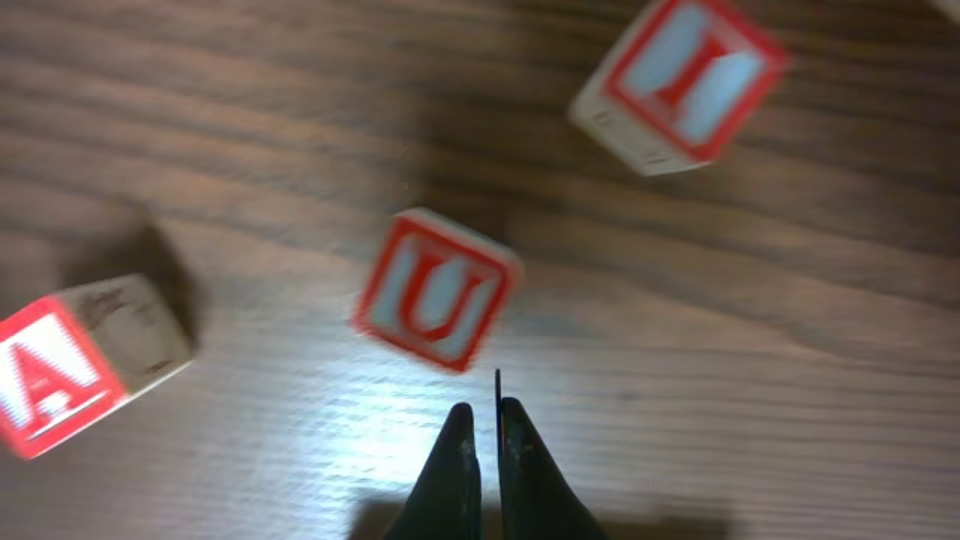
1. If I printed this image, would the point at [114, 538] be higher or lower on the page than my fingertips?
lower
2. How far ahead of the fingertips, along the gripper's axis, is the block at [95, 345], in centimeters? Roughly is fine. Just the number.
2
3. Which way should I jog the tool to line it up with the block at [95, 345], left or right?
left
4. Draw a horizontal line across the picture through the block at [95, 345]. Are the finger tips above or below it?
below
